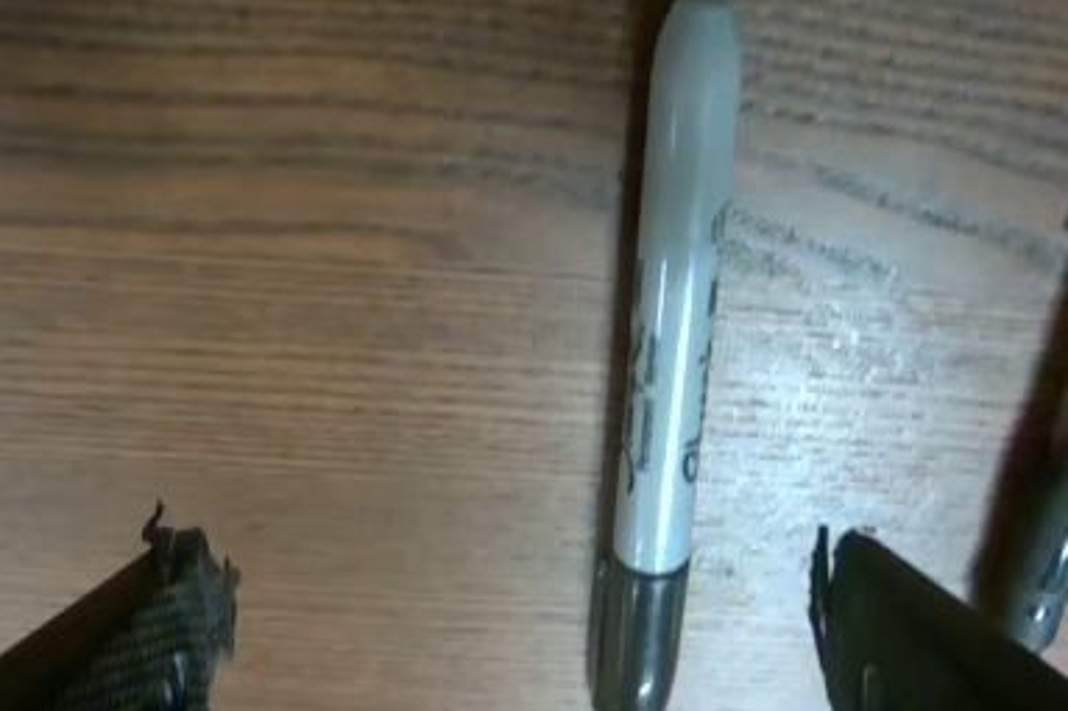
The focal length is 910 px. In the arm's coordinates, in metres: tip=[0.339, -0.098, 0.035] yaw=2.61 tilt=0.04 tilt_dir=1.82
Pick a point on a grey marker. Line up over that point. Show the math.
Grey marker: at (695, 71)
Going straight down, the gripper lands at: (515, 341)
Gap right in the image ≈ 0.021 m
Gap up in the image ≈ 0.043 m
Image right, in the arm's axes = (cos(yaw), sin(yaw)) = (cos(2.61), sin(2.61)) = (-0.862, 0.507)
Image up, in the arm's axes = (-sin(yaw), cos(yaw)) = (-0.507, -0.862)
Move = gap right × image right + gap up × image up = 0.021 × (-0.862, 0.507) + 0.043 × (-0.507, -0.862) = (-0.040, -0.026) m
New position = tip + move = (0.339, -0.098) + (-0.040, -0.026) = (0.299, -0.124) m
Length of the move = √((-0.040)² + (-0.026)²) = 0.048 m
Lined up before moving (within 0.02 m)? 0.048 ≥ 0.02, so no
